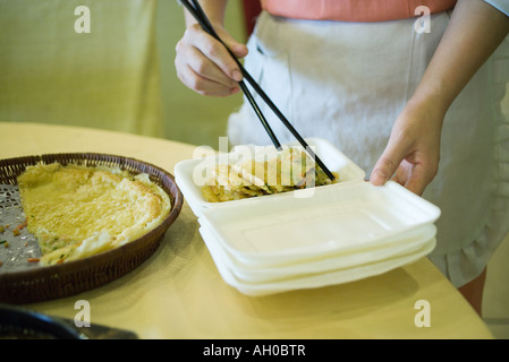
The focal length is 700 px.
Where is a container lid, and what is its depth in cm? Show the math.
Position in the image: (317, 222)
Opposite edges: (202, 224), (438, 208)
Apparent span = sqrt((438 - 202)^2 + (224 - 208)^2) = 237 px
Actual span: about 20.1 cm
Depth = focal length * actual span / apparent span = 700 * 20.1 / 237 = 59.4 cm
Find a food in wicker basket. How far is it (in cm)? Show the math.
Position in the image: (87, 208)
Opposite edges: (24, 209), (170, 207)
Apparent span = sqrt((170 - 24)^2 + (209 - 207)^2) = 146 px
Actual span: about 14.1 cm
Depth = focal length * actual span / apparent span = 700 * 14.1 / 146 = 67.6 cm
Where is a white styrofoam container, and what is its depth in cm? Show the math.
Position in the image: (308, 229)
Opposite edges: (202, 226), (435, 229)
Apparent span = sqrt((435 - 202)^2 + (229 - 226)^2) = 233 px
Actual span: about 19.3 cm
Depth = focal length * actual span / apparent span = 700 * 19.3 / 233 = 58.0 cm
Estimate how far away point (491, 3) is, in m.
0.71
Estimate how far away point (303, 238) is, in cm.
58.3
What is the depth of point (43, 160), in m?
0.74
